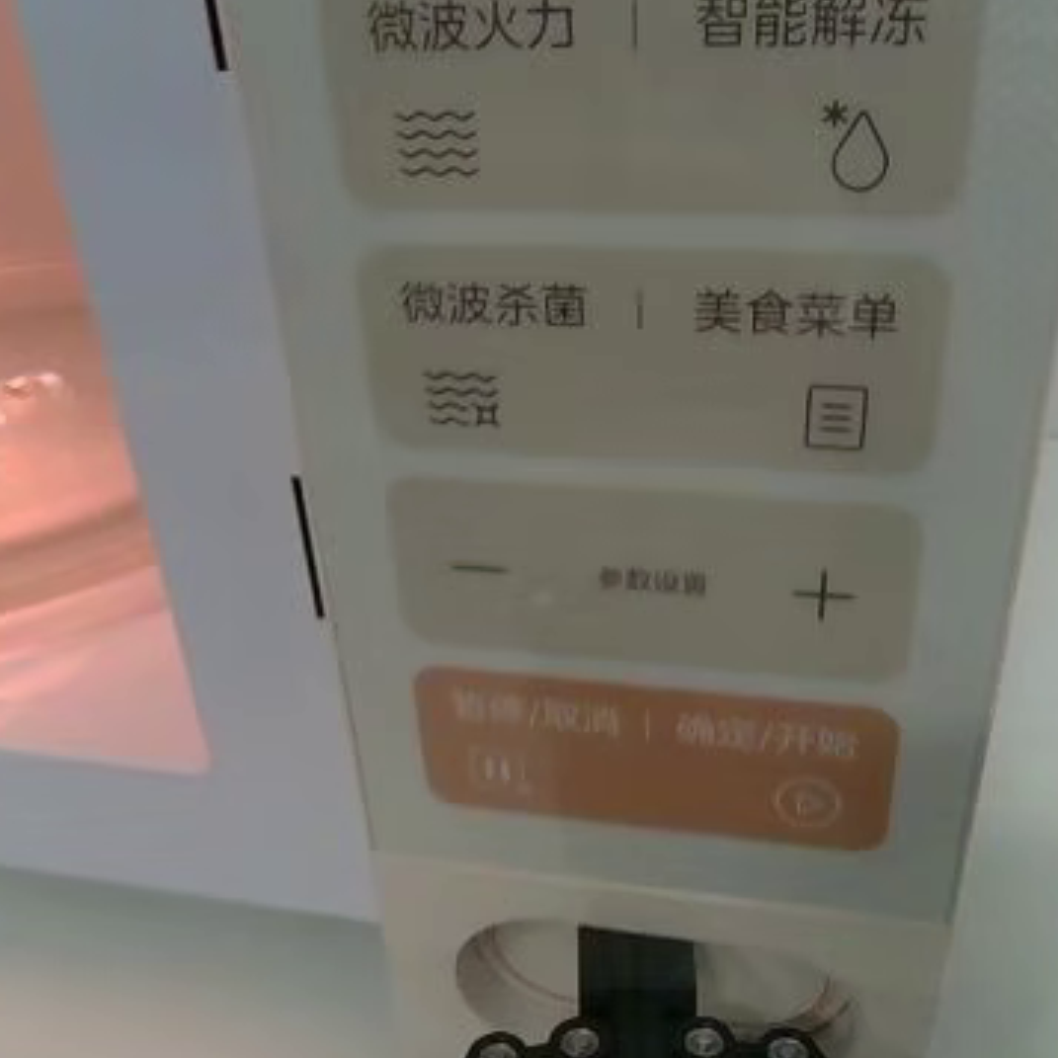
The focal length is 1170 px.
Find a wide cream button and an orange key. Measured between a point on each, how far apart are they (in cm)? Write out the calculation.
Wide cream button: pixel (813, 991), depth ≈ 16.0 cm
Orange key: pixel (650, 763), depth ≈ 14.4 cm
Gap across the image ≈ 4.2 cm
Depth gap = 16.0 - 14.4 = 1.6 cm
Straight-line distance = sqrt(gap across the image^2 + depth gap^2) = sqrt(4.2^2 + 1.6^2) = 4.5 cm
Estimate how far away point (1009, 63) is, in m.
0.10
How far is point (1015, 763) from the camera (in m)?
0.27
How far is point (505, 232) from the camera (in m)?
0.11
